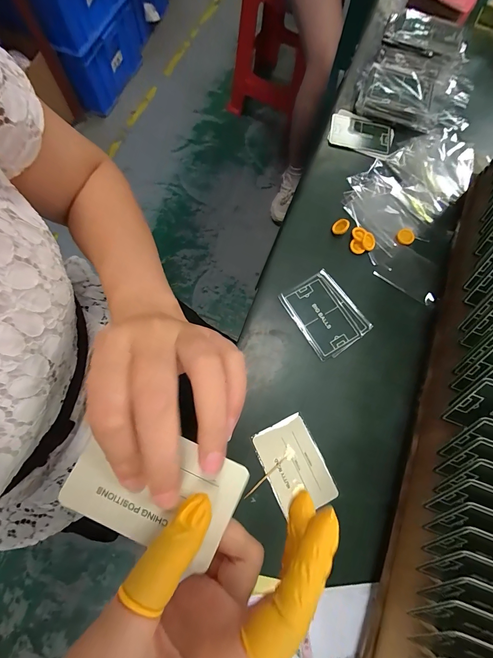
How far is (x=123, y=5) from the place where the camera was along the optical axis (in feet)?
4.29

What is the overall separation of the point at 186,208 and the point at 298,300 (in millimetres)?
1132

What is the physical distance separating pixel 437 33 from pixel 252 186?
40.02 inches

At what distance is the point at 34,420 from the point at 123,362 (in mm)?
145

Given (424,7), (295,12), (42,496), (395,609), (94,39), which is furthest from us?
(94,39)

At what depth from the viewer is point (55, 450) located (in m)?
0.32

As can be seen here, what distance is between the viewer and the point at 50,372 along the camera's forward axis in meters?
0.24

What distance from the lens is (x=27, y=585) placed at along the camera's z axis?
0.84 metres

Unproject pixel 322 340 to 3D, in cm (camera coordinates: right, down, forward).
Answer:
(8.4, 1.3, 31.7)

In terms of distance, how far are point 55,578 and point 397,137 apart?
130.2cm

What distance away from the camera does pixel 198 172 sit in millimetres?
1378

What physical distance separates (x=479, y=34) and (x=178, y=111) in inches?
54.71

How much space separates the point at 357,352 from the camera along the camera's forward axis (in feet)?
1.04

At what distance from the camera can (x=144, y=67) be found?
164.1cm

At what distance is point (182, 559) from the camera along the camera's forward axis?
12.7 centimetres

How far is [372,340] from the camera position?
12.71 inches

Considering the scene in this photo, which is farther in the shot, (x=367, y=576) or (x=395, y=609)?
(x=367, y=576)

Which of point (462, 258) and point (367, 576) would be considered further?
point (462, 258)

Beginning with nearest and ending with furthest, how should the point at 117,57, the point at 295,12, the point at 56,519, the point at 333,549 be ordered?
the point at 333,549 → the point at 56,519 → the point at 295,12 → the point at 117,57

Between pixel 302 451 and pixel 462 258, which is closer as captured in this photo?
pixel 302 451

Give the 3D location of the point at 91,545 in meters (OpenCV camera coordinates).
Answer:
(-0.445, 0.630, 0.853)

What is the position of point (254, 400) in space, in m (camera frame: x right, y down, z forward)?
(0.010, 0.074, 0.302)

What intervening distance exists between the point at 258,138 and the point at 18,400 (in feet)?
5.04
